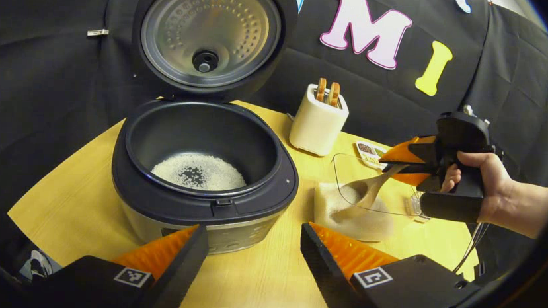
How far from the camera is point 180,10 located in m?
0.194

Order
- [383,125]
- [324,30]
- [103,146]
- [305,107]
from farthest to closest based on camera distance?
1. [383,125]
2. [324,30]
3. [305,107]
4. [103,146]

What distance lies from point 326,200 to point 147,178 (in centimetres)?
32.2

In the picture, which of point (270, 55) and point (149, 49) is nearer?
point (149, 49)

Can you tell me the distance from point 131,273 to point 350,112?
908mm

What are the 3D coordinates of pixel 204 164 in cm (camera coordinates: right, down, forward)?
(-12.0, 2.3, 35.5)

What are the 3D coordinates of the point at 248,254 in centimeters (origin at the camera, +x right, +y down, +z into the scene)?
(-3.5, 17.9, 29.5)

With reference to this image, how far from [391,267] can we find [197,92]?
1.127 feet

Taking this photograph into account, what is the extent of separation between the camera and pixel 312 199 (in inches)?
17.71

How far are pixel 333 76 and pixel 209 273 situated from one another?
0.807 meters

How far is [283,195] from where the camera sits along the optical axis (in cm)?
23.2

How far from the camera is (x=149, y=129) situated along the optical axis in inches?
10.41

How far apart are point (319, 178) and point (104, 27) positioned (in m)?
1.001

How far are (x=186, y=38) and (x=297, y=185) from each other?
0.905 ft

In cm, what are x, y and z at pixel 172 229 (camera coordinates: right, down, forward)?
(-9.2, 8.4, 17.2)

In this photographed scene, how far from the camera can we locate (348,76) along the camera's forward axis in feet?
2.477

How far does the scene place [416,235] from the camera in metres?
0.421

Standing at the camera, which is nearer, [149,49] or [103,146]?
[149,49]

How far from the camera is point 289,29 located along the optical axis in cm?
25.9

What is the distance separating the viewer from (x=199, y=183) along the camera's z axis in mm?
320

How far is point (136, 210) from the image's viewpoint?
15.8 centimetres

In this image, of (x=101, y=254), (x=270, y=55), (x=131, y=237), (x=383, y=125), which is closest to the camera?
(x=101, y=254)

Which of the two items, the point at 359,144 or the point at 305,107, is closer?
the point at 305,107
